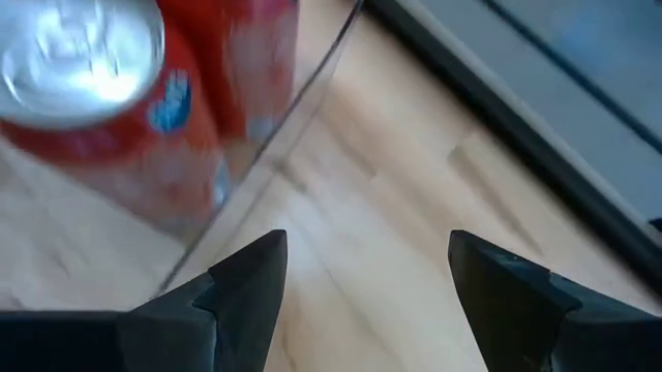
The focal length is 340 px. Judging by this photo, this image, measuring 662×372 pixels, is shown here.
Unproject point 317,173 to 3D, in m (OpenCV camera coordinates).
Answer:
(-0.012, -0.009, 0.232)

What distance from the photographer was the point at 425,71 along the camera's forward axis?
0.276 metres

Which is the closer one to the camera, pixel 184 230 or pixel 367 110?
pixel 184 230

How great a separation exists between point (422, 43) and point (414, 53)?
0.011 meters

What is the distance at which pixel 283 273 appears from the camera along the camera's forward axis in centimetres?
10.3

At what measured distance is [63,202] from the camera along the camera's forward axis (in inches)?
7.86

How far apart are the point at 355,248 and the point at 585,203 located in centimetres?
17.9

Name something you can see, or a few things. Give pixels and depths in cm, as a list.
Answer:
- red can (88, 98): 9.4 cm

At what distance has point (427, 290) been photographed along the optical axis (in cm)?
21.9

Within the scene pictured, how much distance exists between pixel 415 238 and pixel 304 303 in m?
0.085

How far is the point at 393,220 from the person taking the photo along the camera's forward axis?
0.755 ft

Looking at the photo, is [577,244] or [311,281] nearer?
[311,281]

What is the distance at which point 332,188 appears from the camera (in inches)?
9.07

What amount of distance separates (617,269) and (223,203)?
28.4 centimetres

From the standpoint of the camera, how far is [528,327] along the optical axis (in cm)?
6.9

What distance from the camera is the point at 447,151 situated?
0.255 metres

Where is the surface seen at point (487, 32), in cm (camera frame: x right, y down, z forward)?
(13.9, -14.1, 30.6)

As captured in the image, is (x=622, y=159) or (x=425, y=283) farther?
(x=622, y=159)
